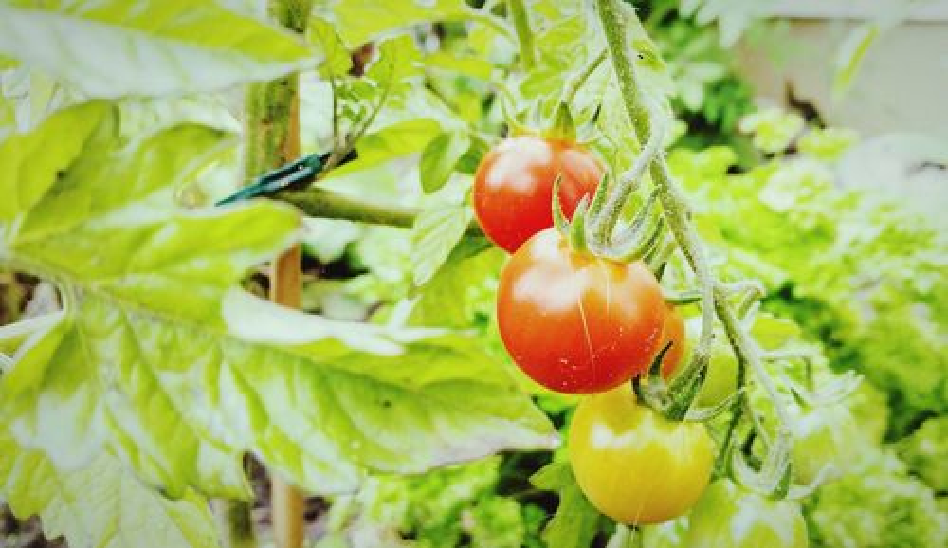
[request] Can you tell whether the yellow tomato at pixel (638,459) is broader than 60 mm? True or false?
[reply] False.
[request] In the real world, how wide is the red tomato at pixel (577,315)?
[reply] About 29 mm across.
[request] Not the pixel distance, the real one: how far is the sunlit leaf at pixel (437,237) from the green leaf at pixel (391,145)?
[reply] 28 mm or so.
[request] Give me the width of the sunlit leaf at pixel (437,237), please.
[reply] I'd say 10 mm.
[request] To pick up the green stem at pixel (353,209), how wide is it across?
[reply] 5 mm or so.
